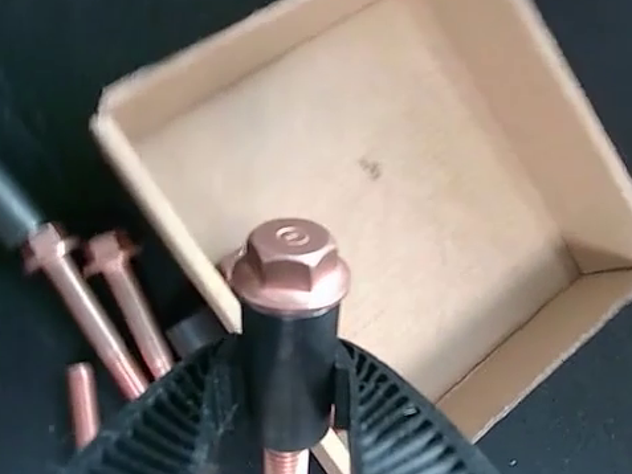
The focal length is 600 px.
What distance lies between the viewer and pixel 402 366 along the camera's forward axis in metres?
0.238

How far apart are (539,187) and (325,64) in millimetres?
109

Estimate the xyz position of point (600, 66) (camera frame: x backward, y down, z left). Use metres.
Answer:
(-0.288, -0.081, -0.136)

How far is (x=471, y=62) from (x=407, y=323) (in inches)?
4.46

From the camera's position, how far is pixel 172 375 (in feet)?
0.363

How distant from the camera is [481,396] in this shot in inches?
8.80

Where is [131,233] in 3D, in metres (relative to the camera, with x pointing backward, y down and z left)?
(-0.214, -0.001, 0.066)

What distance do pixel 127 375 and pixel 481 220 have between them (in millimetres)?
156

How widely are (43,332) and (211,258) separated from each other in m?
0.061

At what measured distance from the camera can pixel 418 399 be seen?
0.346 feet

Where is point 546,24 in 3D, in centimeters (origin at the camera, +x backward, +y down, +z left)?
(-28.1, -9.9, -10.7)

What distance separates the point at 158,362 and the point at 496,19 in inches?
7.05

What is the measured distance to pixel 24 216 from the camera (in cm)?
19.0

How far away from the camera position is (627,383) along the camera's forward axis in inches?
10.81

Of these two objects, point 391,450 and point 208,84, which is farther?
point 208,84

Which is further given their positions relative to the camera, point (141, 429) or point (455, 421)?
point (455, 421)

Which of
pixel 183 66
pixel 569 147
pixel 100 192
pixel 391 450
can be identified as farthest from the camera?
pixel 569 147

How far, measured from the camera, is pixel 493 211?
10.23 inches

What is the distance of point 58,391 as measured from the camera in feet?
0.659

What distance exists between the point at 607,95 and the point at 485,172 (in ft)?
0.267

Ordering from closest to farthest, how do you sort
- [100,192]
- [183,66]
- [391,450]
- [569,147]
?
[391,450], [183,66], [100,192], [569,147]

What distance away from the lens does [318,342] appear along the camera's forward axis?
112 mm

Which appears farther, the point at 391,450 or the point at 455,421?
the point at 455,421
